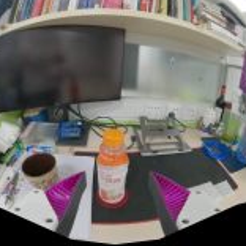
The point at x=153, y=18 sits 12.7 inches from the camera.
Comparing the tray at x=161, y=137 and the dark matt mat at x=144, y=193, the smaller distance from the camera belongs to the dark matt mat.
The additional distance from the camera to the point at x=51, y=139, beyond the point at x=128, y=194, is 4.6 inches.
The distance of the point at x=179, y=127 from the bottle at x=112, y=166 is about 25.0 inches.
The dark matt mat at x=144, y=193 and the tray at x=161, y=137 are 13.5 inches apart.
